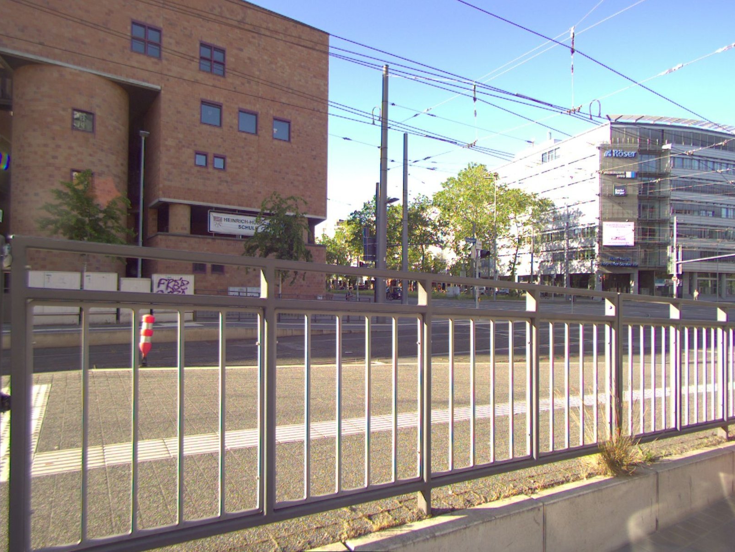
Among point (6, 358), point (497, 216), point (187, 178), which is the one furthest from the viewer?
point (497, 216)

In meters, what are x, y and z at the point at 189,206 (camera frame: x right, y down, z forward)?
(-12.27, -4.59, 30.55)

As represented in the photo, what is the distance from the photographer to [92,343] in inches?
371

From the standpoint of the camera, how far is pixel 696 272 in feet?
234

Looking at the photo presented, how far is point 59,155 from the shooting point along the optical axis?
24.2 meters

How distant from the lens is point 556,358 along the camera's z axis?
25.3 ft

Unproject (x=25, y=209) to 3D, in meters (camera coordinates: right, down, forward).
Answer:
(-18.82, -3.54, 23.93)

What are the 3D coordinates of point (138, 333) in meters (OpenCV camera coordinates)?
(-3.69, 0.88, 7.06)

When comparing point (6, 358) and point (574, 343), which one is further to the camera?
point (574, 343)

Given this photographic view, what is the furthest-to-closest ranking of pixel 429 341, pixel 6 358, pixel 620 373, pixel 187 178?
pixel 187 178, pixel 429 341, pixel 6 358, pixel 620 373

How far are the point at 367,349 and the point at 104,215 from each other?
17582 mm

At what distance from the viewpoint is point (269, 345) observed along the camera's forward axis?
32.2 feet

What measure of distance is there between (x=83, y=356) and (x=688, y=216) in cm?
8131

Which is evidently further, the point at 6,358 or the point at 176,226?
the point at 176,226

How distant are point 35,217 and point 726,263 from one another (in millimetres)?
87373

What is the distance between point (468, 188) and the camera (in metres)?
67.1

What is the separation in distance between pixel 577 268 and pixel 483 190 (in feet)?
61.4

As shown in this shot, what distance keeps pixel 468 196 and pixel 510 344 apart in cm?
5712

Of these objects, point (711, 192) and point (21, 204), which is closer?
point (21, 204)

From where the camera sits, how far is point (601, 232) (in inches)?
2638

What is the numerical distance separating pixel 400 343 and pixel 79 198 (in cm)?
1749

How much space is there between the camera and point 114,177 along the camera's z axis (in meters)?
26.6

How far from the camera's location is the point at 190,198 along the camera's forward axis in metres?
28.4
